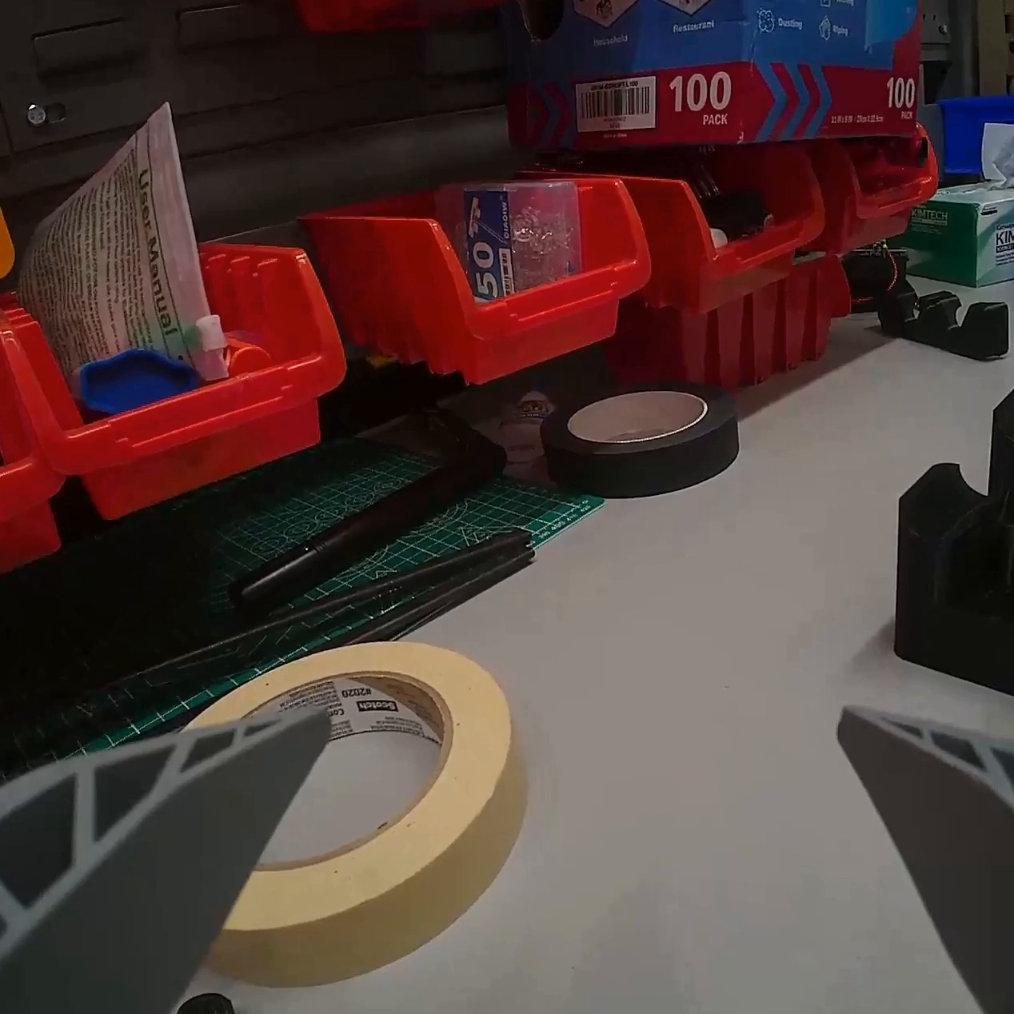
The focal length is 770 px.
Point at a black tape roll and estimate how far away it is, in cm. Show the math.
Location: (664, 437)
Edges: (546, 454), (736, 426)
Size in the image = √((736 - 546)² + (454 - 426)²) = 192 px
Actual size ≈ 10.2 cm
Distance from the camera = focal length × actual size / size in the image = 770 × 10.2 / 192 = 40.9 cm
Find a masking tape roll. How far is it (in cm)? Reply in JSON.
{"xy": [329, 917], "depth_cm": 17.3}
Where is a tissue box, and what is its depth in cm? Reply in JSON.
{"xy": [976, 234], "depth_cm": 65.4}
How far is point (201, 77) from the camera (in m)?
0.38
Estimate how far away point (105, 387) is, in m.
0.25
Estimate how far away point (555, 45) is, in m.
0.41
